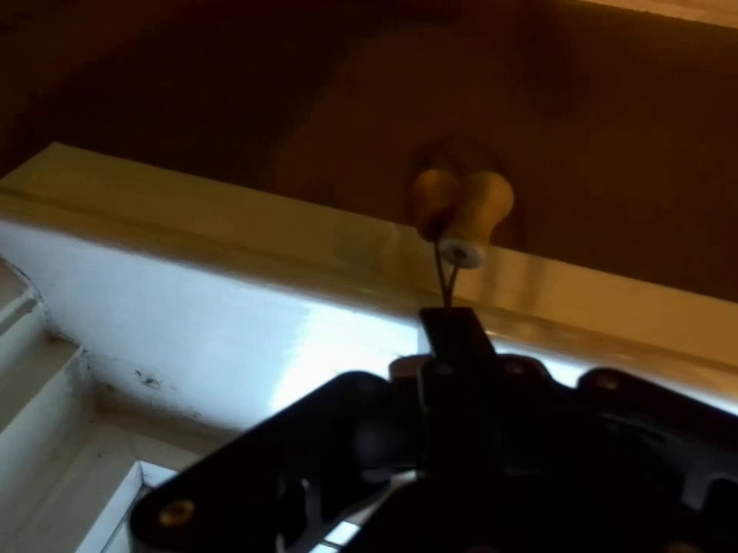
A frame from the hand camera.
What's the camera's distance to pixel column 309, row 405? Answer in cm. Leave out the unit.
11.3
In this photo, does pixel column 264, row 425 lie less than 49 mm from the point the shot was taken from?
no
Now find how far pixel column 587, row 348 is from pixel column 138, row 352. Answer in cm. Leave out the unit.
16.2
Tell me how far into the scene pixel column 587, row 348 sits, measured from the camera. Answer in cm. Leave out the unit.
17.4
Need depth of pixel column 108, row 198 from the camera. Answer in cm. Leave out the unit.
23.4
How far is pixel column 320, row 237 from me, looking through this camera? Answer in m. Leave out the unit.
0.233
